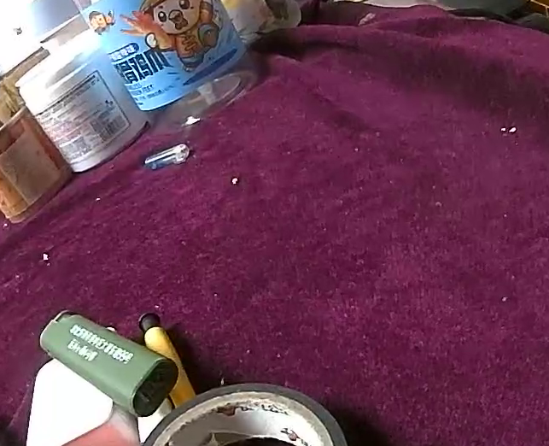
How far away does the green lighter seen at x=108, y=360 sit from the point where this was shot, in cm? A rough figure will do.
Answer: Approx. 16 centimeters.
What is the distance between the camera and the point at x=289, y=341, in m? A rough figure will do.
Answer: Approx. 0.18 meters.
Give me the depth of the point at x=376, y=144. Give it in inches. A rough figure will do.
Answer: Approx. 10 inches.
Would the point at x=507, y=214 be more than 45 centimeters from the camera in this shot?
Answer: No.
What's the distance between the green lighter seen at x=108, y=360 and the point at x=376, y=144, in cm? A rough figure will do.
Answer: Approx. 16 centimeters.
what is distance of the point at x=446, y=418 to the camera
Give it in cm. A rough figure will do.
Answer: Approx. 13 centimeters.
